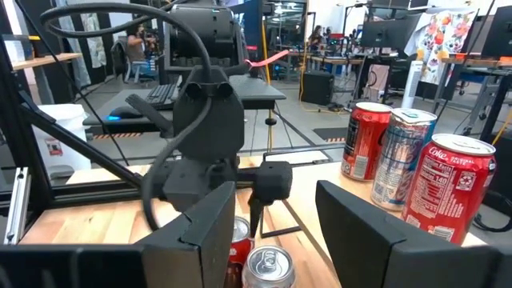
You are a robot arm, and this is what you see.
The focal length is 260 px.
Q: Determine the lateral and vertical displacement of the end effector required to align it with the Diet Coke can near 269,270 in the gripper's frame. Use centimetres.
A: right by 0.7 cm; down by 18.3 cm
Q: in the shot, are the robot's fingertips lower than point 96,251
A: no
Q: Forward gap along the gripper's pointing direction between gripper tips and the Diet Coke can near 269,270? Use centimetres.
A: roughly 13.1 cm
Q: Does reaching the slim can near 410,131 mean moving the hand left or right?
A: right
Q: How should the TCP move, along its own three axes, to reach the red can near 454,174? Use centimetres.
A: right by 18.7 cm; down by 6.1 cm; forward by 13.3 cm
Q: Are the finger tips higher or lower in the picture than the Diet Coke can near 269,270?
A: higher
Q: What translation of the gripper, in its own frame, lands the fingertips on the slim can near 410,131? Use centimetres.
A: right by 18.2 cm; down by 4.1 cm; forward by 20.9 cm
